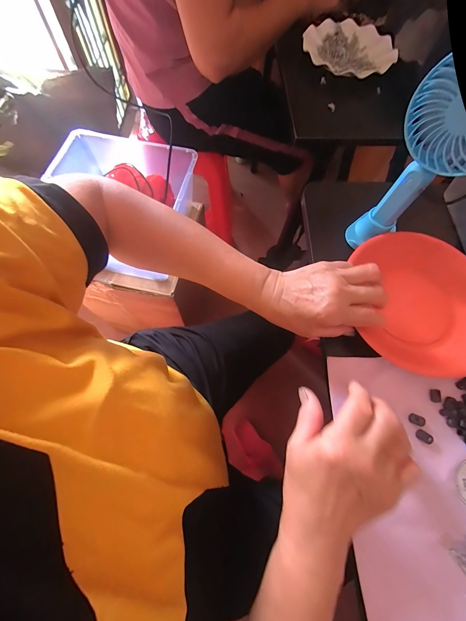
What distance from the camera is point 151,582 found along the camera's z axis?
0.170 metres

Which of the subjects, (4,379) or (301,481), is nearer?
(4,379)

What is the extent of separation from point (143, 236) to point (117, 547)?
0.901ft

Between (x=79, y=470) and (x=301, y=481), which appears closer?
(x=79, y=470)

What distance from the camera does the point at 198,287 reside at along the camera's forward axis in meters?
0.943

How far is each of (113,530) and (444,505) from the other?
0.318 metres

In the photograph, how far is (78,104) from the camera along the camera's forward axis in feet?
2.722

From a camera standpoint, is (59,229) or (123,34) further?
(123,34)

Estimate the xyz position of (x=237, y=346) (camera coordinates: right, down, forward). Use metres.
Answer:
(0.009, 0.075, 0.548)

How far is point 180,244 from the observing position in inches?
11.83

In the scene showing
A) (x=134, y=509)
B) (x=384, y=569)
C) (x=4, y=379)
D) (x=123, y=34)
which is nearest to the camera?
(x=4, y=379)

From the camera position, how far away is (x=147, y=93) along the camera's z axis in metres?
0.679

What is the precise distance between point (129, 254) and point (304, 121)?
51.0 centimetres

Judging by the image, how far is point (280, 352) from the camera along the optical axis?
1.989ft

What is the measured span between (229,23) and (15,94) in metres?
0.724

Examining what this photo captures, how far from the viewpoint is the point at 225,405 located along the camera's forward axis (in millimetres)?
523

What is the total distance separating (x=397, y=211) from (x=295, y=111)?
38.4 centimetres

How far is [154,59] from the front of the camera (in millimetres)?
594

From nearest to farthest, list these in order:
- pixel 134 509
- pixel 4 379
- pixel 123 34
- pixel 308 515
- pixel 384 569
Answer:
pixel 4 379, pixel 134 509, pixel 308 515, pixel 384 569, pixel 123 34

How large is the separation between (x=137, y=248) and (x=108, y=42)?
1.378 metres

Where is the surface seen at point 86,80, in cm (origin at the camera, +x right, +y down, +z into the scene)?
(-44.7, -70.2, 79.7)

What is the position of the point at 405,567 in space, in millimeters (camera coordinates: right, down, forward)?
(168, 250, 255)

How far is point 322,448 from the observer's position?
0.226 meters
